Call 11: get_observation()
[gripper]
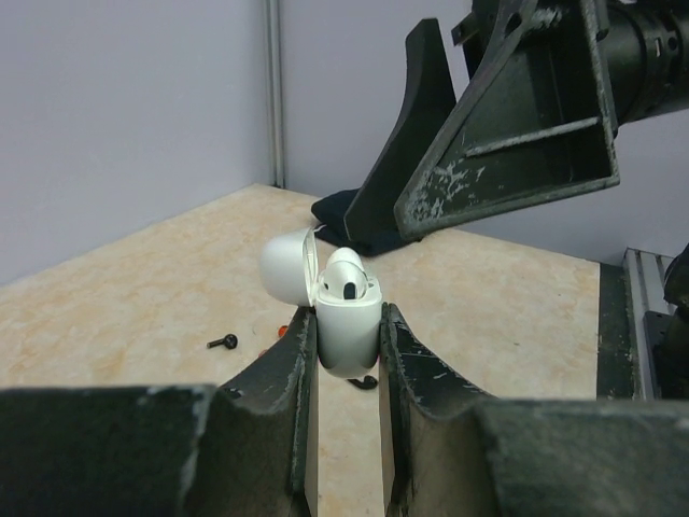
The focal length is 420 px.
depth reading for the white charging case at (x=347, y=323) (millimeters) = 120
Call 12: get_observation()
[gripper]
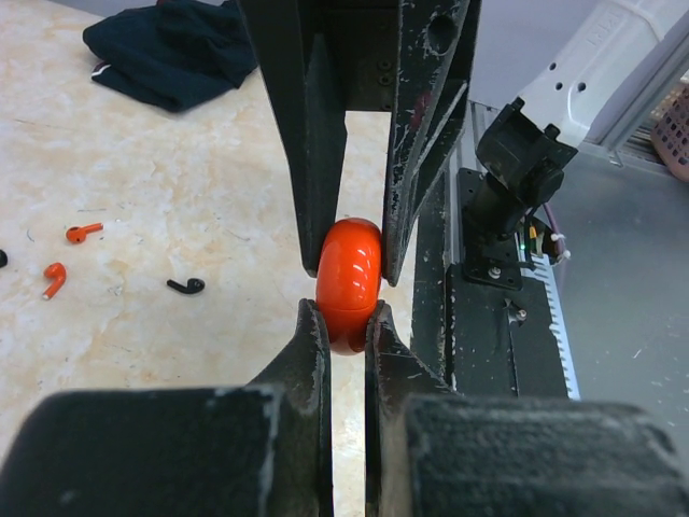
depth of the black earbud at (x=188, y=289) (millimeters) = 372
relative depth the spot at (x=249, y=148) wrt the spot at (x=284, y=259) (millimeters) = 97
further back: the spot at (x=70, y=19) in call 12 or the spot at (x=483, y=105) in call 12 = spot at (x=483, y=105) in call 12
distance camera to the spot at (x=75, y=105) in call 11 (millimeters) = 573
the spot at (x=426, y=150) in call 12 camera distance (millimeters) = 147
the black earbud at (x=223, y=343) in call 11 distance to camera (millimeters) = 464
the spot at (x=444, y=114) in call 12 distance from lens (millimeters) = 149
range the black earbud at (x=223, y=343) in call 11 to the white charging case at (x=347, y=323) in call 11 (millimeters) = 378
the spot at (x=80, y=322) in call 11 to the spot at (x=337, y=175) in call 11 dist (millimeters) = 585
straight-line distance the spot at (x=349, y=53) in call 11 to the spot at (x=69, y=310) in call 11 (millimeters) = 642
